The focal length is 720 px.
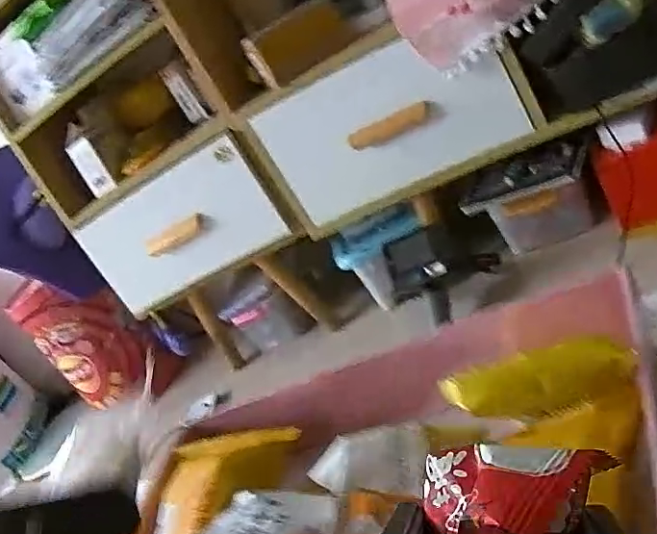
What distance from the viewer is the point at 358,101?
3.147ft

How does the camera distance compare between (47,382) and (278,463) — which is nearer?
(278,463)

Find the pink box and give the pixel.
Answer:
(631,334)

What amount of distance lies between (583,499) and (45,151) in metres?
1.207

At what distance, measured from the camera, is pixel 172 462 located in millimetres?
360

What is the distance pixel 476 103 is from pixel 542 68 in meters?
0.098

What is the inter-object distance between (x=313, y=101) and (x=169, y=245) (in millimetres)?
331

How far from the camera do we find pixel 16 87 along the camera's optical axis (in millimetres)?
1100

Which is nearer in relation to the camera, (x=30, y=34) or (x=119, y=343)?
(x=30, y=34)

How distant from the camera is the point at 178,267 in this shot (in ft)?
3.814

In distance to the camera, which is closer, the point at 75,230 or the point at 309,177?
the point at 309,177

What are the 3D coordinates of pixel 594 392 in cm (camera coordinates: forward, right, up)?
(22.0, 8.7, -4.1)

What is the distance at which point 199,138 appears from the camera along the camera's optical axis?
3.541ft

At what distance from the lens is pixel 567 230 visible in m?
1.022

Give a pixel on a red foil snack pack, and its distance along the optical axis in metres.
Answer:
(502,517), 0.112 metres

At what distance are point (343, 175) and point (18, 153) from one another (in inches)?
22.67

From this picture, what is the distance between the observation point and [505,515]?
11.2cm

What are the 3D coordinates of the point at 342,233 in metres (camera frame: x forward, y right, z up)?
(1.172, 0.023, 0.055)

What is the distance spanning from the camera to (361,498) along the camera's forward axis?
232 millimetres
